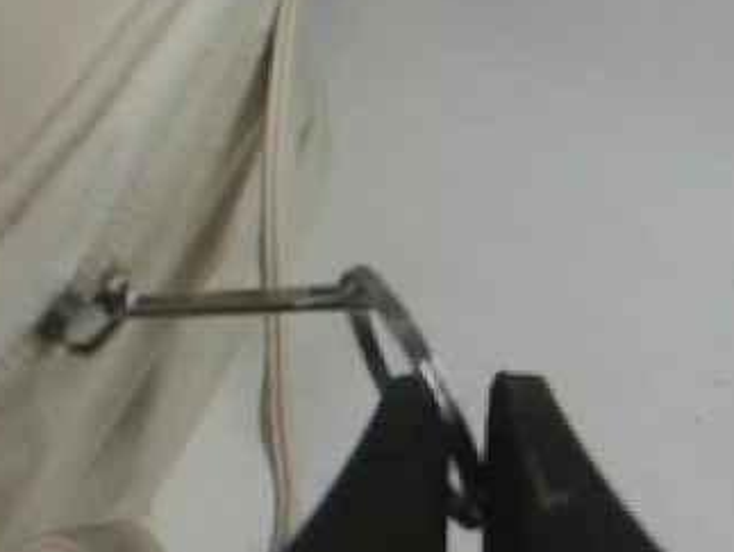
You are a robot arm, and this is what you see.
<question>Estimate the distance that separates point (701, 305) and point (703, 5).
[a] 150 millimeters
[b] 71 millimeters
[c] 49 millimeters
[d] 103 millimeters</question>
<answer>[b]</answer>
<question>Which sits closer to the camera, point (360, 60) or point (562, 541), in this frame?
[a] point (360, 60)
[b] point (562, 541)</question>
<answer>[b]</answer>
<question>Depth reading at point (701, 305)?
[a] 146 millimeters
[b] 218 millimeters
[c] 98 millimeters</question>
<answer>[b]</answer>
<question>What's the distance from my viewpoint to point (428, 30)?
[a] 241 millimeters
[b] 781 millimeters
[c] 434 millimeters
[d] 134 millimeters</question>
<answer>[a]</answer>
<question>How far does the camera sit from point (330, 210)?
[a] 229 millimeters
[b] 125 millimeters</question>
<answer>[a]</answer>
<question>Where along the depth axis is point (703, 5), counting from the camera?
[a] 241 millimeters
[b] 147 millimeters</question>
<answer>[a]</answer>
<question>For this image, determine the depth of point (123, 509).
[a] 65 millimeters
[b] 36 millimeters
[c] 220 millimeters
[d] 120 millimeters</question>
<answer>[c]</answer>
